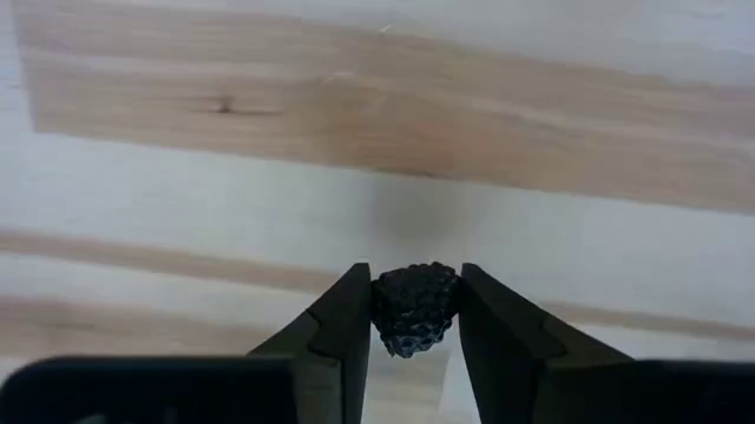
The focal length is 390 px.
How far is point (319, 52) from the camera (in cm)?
10.5
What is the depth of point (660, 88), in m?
0.106
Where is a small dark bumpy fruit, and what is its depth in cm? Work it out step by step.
Pixel: (415, 290)
Opposite edges: (415, 265), (415, 351)
Apparent size = 351 - 265 = 86 px
True size ≈ 2.2 cm
Depth = focal length × true size / apparent size = 390 × 2.2 / 86 = 10.0 cm
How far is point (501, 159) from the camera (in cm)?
11.3
